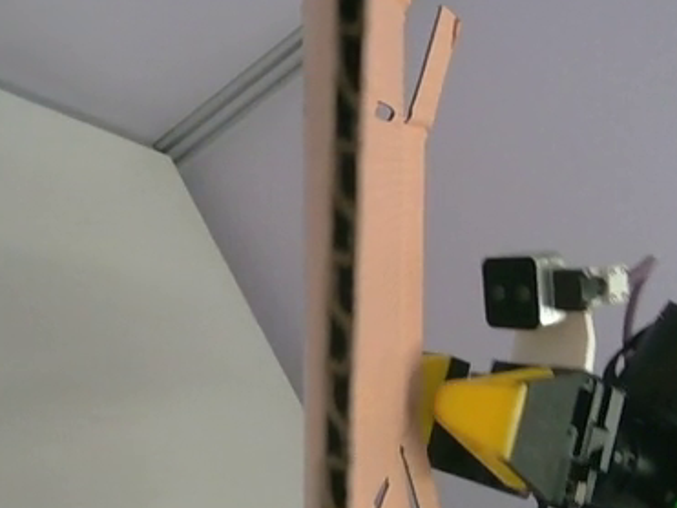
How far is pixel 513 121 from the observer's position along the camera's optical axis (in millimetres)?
859

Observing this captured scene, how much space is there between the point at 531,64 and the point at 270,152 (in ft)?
1.089

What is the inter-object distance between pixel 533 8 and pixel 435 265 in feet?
1.035

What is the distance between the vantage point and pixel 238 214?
0.948 meters

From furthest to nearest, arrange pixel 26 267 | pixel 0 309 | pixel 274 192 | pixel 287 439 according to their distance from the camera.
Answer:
pixel 274 192, pixel 287 439, pixel 26 267, pixel 0 309

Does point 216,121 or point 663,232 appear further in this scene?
point 216,121

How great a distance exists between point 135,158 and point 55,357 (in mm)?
402

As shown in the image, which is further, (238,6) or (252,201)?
(252,201)

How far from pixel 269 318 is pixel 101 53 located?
1.242 feet

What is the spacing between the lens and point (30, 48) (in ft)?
2.234

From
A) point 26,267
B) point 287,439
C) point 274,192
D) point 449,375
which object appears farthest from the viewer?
point 274,192

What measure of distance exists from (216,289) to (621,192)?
1.564ft

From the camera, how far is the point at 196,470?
23.69 inches

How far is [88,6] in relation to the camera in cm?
67.7

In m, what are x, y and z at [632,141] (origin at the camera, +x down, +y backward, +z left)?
(-0.122, -0.818, -0.322)

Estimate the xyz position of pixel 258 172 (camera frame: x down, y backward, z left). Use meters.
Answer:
(-0.105, -0.940, 0.106)

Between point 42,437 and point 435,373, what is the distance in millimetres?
285

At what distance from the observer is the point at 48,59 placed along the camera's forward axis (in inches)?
27.83

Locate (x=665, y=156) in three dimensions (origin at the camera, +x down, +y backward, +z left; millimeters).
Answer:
(-105, -807, -353)

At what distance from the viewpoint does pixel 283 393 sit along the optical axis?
871mm

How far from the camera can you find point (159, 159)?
0.933m

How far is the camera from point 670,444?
37.4 cm

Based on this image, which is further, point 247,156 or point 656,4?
point 247,156
